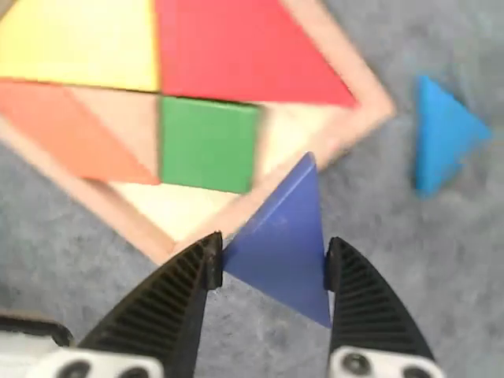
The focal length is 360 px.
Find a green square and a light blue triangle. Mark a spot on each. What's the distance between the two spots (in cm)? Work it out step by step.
Green square: at (209, 141), depth ≈ 14.0 cm
Light blue triangle: at (442, 134), depth ≈ 13.9 cm
Difference across the image ≈ 9.0 cm
Depth difference = 14.0 − 13.9 = 0.1 cm
Total distance = √(difference across the image² + depth difference²) = √(9.0² + 0.1²) = 9.0 cm
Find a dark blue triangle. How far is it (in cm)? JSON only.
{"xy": [283, 244], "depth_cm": 11.8}
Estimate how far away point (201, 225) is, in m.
0.162
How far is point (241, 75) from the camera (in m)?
0.127
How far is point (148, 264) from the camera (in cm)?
18.0
